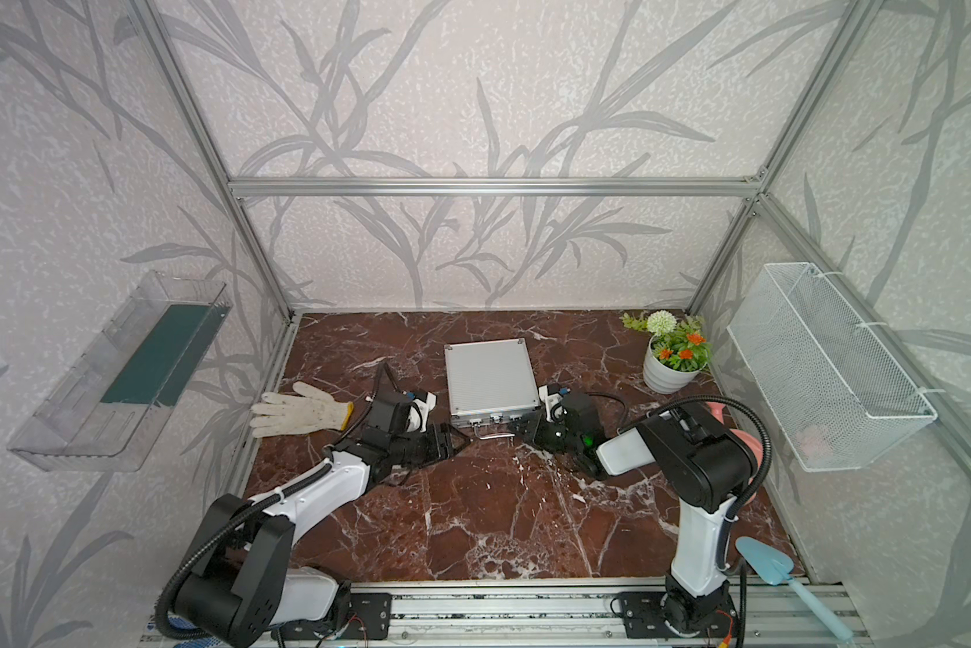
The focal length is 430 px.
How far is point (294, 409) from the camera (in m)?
1.029
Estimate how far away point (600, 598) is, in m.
0.786
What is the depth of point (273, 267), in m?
1.138
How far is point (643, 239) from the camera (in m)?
1.105
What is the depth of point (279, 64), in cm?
79.5
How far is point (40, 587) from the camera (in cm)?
56.8
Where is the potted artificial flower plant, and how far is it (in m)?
(678, 351), 0.938 m
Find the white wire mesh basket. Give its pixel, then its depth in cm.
(852, 412), 61.9 cm
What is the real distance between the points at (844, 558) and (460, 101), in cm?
112.0
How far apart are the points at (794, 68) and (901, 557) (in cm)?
86.9
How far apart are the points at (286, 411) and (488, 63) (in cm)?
85.9
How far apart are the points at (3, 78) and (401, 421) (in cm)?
66.8
